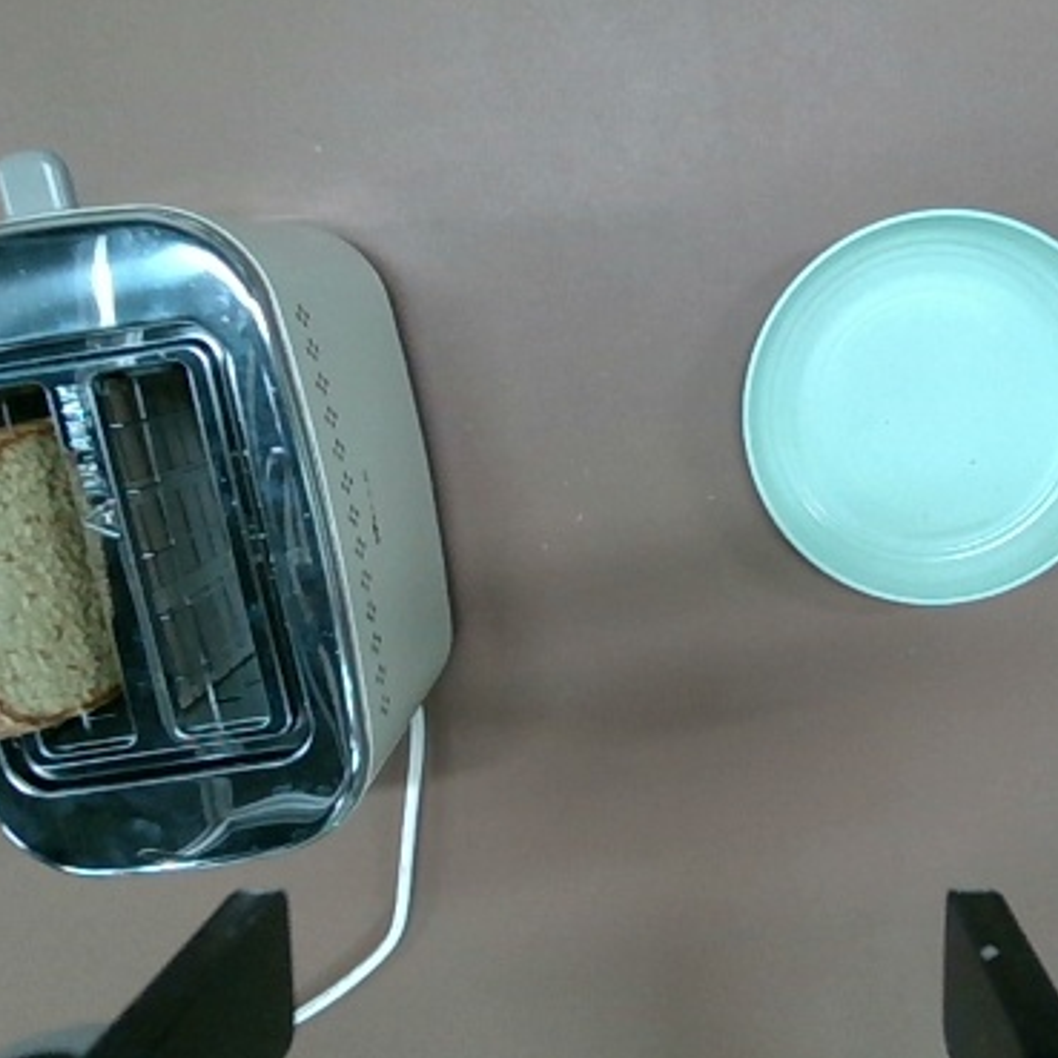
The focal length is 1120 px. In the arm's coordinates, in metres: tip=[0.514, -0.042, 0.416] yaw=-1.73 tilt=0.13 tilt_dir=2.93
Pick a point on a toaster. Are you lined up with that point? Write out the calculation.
Toaster: at (213, 368)
Going straight down, the gripper lands at: (677, 440)
Offset right in the picture ≈ -0.159 m
Offset up in the picture ≈ 0.058 m
Picture right, in the arm's axes = (cos(yaw), sin(yaw)) = (cos(-1.73), sin(-1.73)) = (-0.159, -0.987)
Picture up, in the arm's axes = (-sin(yaw), cos(yaw)) = (0.987, -0.159)
Move = offset right × picture right + offset up × picture up = -0.159 × (-0.159, -0.987) + 0.058 × (0.987, -0.159) = (0.083, 0.148) m
Goal = tip + move = (0.514, -0.042) + (0.083, 0.148) = (0.597, 0.106) m
Length of the move = √(0.083² + 0.148²) = 0.170 m
Lined up (within 0.02 m)? 0.170 ≥ 0.02, so no
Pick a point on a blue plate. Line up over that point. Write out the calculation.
Blue plate: at (941, 379)
Going straight down, the gripper lands at: (677, 440)
Offset right in the picture ≈ 0.136 m
Offset up in the picture ≈ 0.029 m
Picture right, in the arm's axes = (cos(yaw), sin(yaw)) = (cos(-1.73), sin(-1.73)) = (-0.159, -0.987)
Picture up, in the arm's axes = (-sin(yaw), cos(yaw)) = (0.987, -0.159)
Move = offset right × picture right + offset up × picture up = 0.136 × (-0.159, -0.987) + 0.029 × (0.987, -0.159) = (0.007, -0.139) m
Goal = tip + move = (0.514, -0.042) + (0.007, -0.139) = (0.521, -0.181) m
Length of the move = √(0.007² + (-0.139)²) = 0.139 m
Already lined up (within 0.02 m)? 0.139 ≥ 0.02, so no
